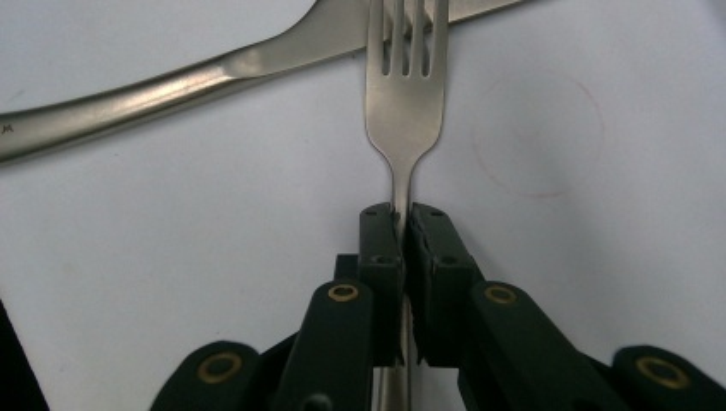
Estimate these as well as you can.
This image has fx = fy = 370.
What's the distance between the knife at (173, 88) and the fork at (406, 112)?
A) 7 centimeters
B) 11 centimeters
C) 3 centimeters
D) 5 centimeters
A
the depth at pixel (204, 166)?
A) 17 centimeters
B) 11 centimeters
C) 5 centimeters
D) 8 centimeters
B
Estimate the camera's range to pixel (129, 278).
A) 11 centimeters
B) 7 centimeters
A
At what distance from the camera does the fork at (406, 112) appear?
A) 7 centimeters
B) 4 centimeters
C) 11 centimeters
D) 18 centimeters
C
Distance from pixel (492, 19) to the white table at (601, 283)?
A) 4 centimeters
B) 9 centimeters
B
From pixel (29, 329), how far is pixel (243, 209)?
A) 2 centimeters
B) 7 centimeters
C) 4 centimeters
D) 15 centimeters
B
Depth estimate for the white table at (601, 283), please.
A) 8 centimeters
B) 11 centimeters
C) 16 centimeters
B
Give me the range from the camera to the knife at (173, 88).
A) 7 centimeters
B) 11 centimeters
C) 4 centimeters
B
